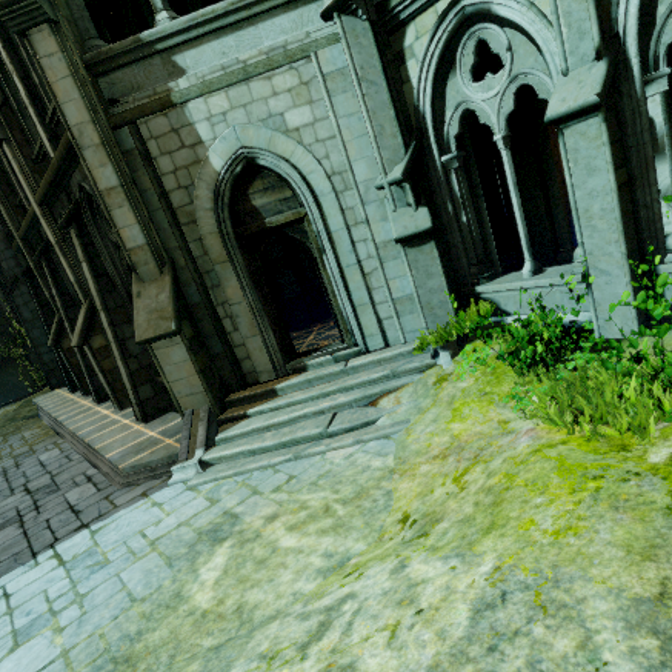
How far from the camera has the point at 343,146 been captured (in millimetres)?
8452

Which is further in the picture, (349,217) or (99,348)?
(99,348)

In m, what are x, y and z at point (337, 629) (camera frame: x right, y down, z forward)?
(0.02, 2.13, 3.46)

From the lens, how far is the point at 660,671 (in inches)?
79.2

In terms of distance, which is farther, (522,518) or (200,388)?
(200,388)

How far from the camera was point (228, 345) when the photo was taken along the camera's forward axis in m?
9.76

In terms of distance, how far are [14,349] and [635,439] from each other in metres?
47.0

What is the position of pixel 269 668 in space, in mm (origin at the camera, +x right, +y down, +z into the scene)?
(-451, 2338, 3388)

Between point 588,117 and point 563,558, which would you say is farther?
point 588,117

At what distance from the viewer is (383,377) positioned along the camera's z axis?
839 cm

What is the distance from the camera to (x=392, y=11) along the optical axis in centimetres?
751

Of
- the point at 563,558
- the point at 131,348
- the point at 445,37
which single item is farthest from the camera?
the point at 131,348

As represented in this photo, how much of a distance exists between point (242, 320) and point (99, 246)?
3.87m

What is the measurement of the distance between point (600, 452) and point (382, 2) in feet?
23.2

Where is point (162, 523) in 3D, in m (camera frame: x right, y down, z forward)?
(-2.40, 2.67, 7.13)

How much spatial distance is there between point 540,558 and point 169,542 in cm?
507

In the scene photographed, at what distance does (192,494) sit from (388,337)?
168 inches

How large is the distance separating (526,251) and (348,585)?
5.76m

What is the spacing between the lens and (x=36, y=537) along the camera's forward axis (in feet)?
27.1

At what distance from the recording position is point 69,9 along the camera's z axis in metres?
8.98

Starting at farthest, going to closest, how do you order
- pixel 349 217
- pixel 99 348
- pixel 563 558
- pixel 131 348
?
pixel 99 348
pixel 131 348
pixel 349 217
pixel 563 558

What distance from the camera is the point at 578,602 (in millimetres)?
2516

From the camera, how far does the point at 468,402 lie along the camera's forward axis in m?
6.60
